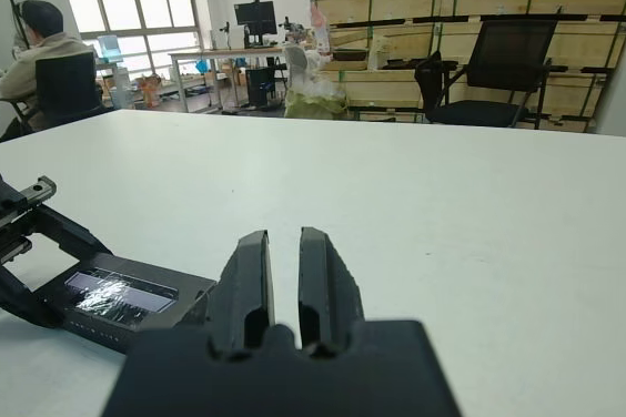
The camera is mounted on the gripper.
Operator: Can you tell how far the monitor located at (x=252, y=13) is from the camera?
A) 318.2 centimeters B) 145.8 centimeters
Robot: A) 318.2 centimeters
